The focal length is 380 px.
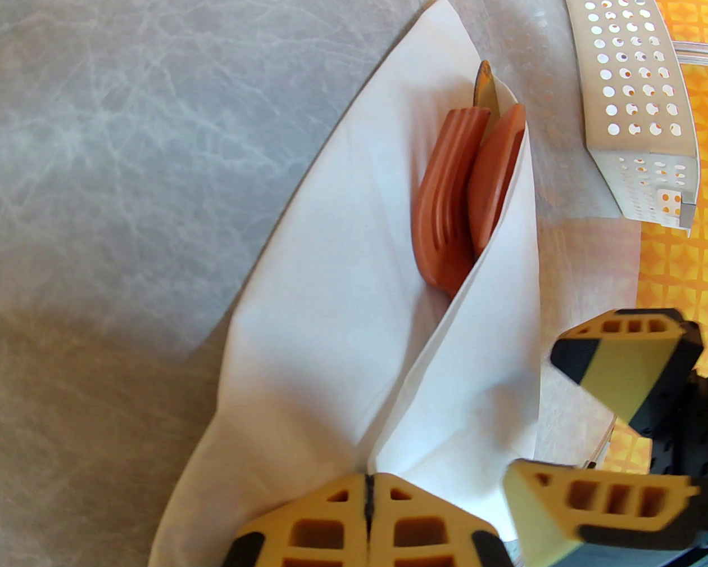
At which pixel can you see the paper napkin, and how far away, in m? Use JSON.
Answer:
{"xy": [332, 310], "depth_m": 0.079}

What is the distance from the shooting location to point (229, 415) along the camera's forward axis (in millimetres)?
65

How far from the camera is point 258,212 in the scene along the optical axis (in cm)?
6.6

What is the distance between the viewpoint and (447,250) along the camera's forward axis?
0.304ft

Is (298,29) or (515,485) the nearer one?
(298,29)

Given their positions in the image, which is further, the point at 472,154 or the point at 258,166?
the point at 472,154

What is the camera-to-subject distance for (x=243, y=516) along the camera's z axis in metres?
0.066

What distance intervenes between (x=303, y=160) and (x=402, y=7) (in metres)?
0.061

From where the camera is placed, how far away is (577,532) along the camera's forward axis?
0.067 meters

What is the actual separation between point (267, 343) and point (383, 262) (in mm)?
34

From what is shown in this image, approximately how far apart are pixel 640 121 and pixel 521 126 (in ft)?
0.541

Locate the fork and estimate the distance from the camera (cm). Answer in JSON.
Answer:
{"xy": [445, 202], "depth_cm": 9.0}

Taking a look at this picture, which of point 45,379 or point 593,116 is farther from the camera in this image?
point 593,116

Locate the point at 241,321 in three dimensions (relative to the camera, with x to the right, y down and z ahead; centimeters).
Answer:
(-2.0, 0.7, 6.6)

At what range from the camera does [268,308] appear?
2.73 inches

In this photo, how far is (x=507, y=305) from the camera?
0.331 ft

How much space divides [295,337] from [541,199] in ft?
0.432

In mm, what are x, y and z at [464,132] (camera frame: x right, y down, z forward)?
(29, -39, 90)

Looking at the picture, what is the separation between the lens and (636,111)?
0.534 ft

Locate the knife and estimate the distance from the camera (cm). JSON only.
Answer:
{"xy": [485, 86], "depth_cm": 10.7}
